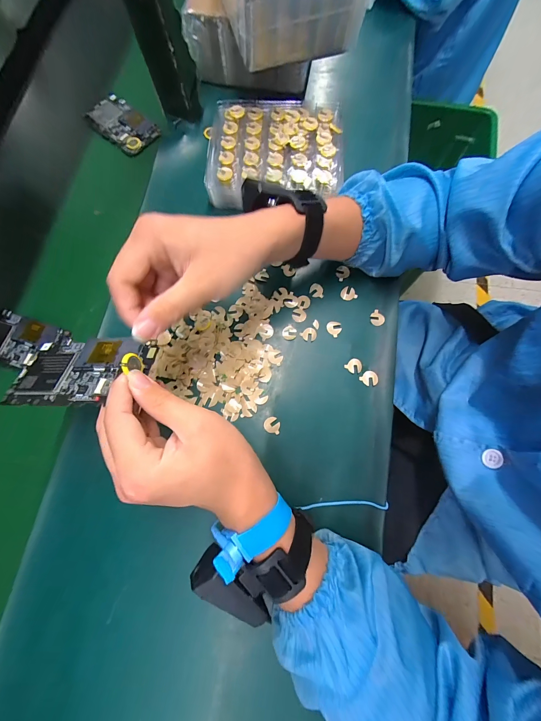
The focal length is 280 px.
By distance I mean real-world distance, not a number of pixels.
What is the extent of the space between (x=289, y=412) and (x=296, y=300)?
13.8 cm

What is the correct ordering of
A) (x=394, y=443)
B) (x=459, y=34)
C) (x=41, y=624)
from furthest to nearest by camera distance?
(x=459, y=34) → (x=394, y=443) → (x=41, y=624)

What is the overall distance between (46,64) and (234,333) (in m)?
0.90

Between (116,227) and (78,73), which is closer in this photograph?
(116,227)

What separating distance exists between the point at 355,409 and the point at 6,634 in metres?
0.39

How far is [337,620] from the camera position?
20.1 centimetres

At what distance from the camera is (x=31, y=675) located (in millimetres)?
253

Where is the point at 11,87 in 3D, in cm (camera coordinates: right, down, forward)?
(-54.6, -57.6, 58.5)

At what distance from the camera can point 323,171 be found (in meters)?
0.35

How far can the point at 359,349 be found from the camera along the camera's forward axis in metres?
0.33

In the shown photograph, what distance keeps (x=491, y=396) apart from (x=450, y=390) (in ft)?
0.15

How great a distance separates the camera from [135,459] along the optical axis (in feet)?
0.58

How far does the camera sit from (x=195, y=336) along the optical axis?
1.103 feet

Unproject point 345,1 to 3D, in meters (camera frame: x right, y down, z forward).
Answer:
(0.081, -0.385, 0.298)

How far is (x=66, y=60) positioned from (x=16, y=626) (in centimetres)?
106.4

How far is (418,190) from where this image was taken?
28.8 centimetres

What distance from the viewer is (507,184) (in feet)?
0.78

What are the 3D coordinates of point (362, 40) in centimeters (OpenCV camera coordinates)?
(14.4, -49.9, 43.3)

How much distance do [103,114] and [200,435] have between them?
0.54 meters

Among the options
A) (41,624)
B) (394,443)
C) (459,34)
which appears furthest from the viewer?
(459,34)

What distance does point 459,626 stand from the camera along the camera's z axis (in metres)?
0.86

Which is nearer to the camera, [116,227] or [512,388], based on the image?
[512,388]

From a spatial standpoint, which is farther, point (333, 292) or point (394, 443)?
point (394, 443)
